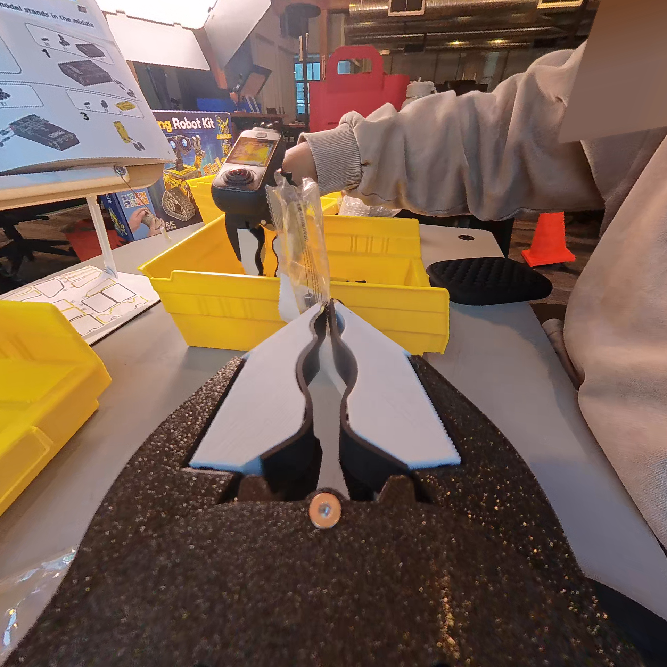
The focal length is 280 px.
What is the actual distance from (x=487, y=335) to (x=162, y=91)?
0.788 metres

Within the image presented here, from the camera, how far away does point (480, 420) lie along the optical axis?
0.244 ft

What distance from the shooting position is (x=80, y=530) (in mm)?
180

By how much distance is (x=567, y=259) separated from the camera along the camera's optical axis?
2.161 m

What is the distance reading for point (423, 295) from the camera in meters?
0.239

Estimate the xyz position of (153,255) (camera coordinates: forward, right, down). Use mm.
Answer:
(542, -349, -151)

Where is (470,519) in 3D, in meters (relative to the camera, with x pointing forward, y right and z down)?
(0.055, 0.027, 0.036)

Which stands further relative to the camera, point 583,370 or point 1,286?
point 1,286

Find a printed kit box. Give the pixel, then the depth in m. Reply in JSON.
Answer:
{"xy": [180, 173], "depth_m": 0.626}

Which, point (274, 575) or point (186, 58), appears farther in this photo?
point (186, 58)

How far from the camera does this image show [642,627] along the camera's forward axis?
13.6cm

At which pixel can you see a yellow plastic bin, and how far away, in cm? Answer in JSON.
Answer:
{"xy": [231, 303], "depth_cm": 27.2}

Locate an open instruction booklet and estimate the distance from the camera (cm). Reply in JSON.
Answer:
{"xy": [61, 83], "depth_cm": 28.0}

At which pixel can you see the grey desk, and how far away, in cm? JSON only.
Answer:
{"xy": [151, 364], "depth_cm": 30.2}

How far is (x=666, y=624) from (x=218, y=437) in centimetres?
23.7

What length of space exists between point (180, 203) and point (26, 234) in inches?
105.47

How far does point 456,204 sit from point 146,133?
400 mm

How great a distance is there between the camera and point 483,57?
4960 millimetres

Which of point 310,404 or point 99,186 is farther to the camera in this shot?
point 99,186

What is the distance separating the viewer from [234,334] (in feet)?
0.994

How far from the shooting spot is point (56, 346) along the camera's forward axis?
22.3 centimetres
